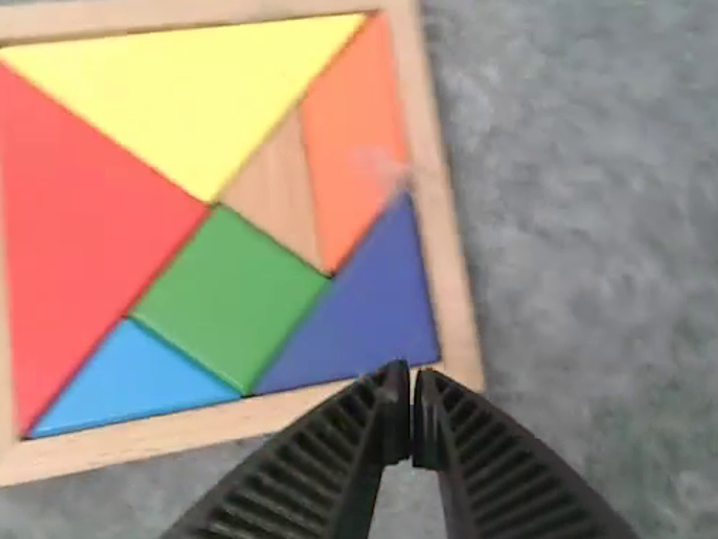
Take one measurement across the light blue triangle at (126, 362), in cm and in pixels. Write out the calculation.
Physical size ≈ 2.4 cm
Endpoints: (120, 324), (136, 417)
Size in pixels = √((136 - 120)² + (417 - 324)²) = 94 px
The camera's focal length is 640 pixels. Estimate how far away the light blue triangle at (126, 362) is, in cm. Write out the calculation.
Distance = focal length × physical size / size in pixels = 640 × 2.4 / 94 = 16.3 cm
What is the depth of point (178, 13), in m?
0.184
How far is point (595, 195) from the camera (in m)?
0.193
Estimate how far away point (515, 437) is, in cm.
10.5
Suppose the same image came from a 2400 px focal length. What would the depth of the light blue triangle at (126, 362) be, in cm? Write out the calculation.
Distance = focal length × physical size / size in pixels = 2400 × 2.4 / 94 = 61.3 cm
